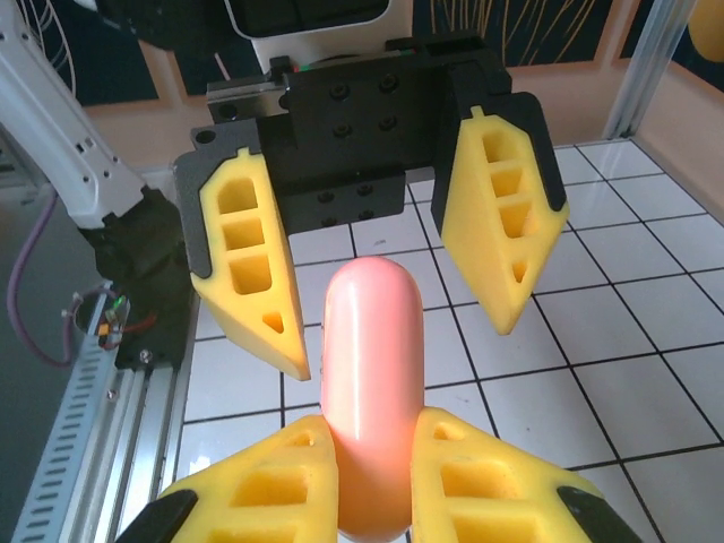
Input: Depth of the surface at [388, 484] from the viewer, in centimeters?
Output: The depth is 8.1 centimeters.
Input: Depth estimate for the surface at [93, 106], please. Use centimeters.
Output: 67.8 centimeters from the camera.
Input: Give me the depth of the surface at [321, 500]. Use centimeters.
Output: About 6.1 centimeters from the camera.
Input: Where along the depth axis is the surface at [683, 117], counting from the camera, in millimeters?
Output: 701 millimeters.
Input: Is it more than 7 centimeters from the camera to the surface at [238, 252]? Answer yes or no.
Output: yes
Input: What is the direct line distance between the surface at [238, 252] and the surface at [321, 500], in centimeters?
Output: ~7.7 centimeters
